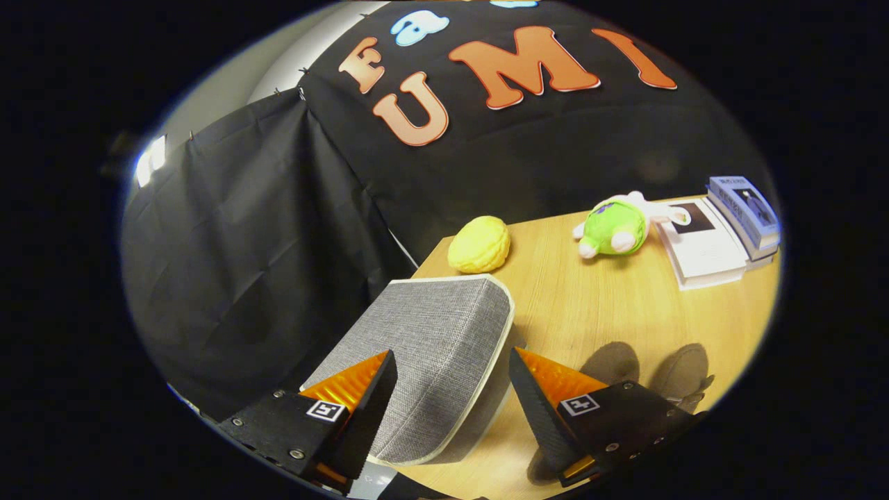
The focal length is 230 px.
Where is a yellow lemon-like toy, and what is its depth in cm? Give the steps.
Location: (479, 242)
Edge pixels: (449, 244), (510, 244)
Apparent span = 510 - 449 = 61 px
Physical span ≈ 14.9 cm
Distance from the camera = focal length · physical span / apparent span = 230 · 14.9 / 61 = 56.2 cm
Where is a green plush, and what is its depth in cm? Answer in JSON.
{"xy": [614, 225], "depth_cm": 31.8}
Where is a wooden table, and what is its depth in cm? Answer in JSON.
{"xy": [610, 312], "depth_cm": 29.7}
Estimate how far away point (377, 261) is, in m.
0.994
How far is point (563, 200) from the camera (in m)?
0.644
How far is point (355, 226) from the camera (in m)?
0.946
